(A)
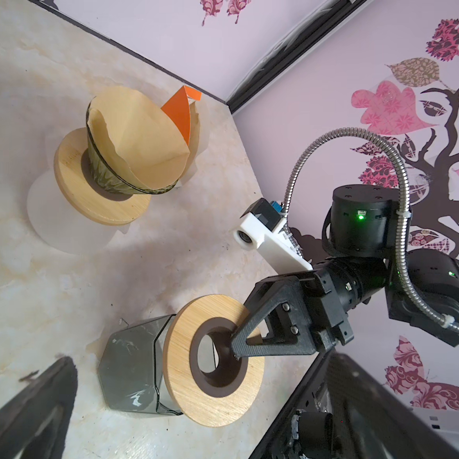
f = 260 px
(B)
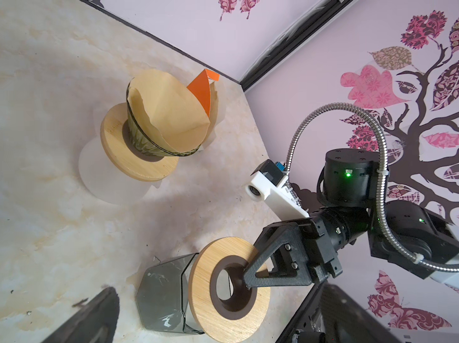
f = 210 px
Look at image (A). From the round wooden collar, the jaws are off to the right as seen in the photo.
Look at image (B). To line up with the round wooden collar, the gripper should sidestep left.
